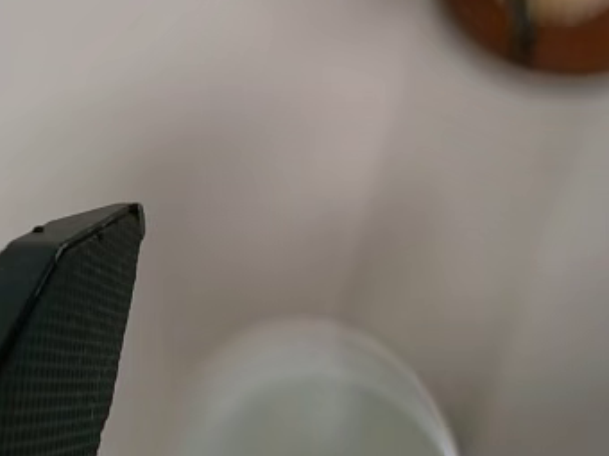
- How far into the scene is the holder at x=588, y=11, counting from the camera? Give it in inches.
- About 9.4 inches.
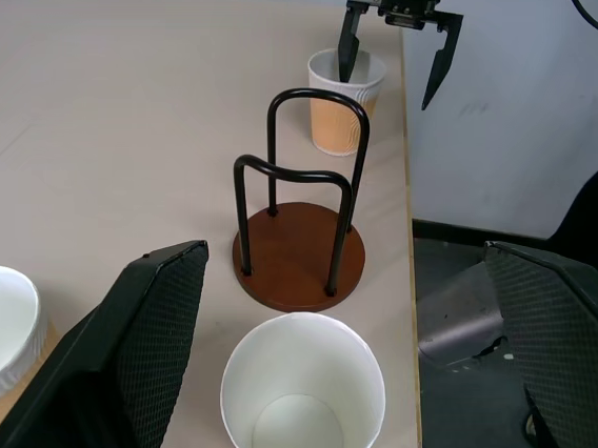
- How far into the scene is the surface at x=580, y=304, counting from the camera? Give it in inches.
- About 2.7 inches.
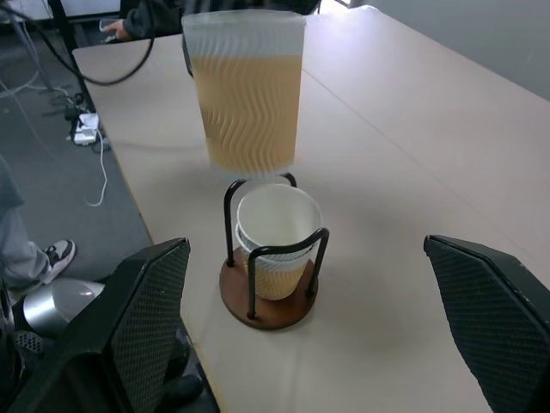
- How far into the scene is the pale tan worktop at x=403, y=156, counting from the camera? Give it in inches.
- About 20.5 inches.
